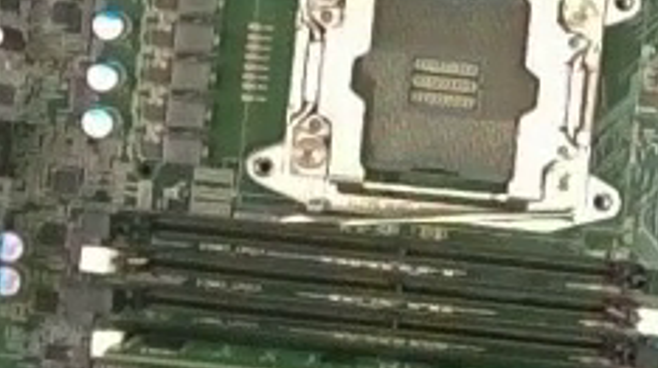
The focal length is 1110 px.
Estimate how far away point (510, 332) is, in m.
0.312
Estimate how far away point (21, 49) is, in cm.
30.9
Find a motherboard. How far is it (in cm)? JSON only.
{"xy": [324, 94], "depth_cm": 30.5}
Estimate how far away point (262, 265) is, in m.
0.308
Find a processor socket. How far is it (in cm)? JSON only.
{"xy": [442, 66], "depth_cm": 31.0}
